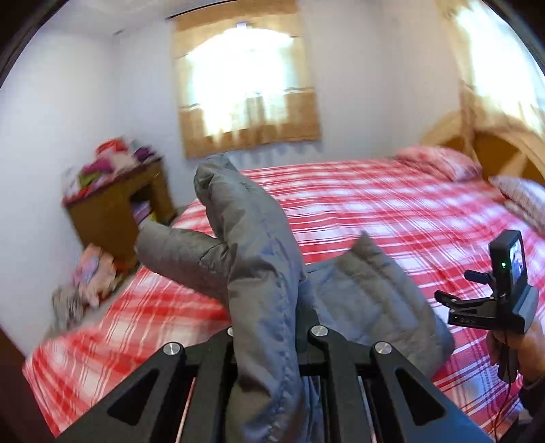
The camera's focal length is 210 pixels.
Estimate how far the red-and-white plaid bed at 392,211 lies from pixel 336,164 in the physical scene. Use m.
0.83 m

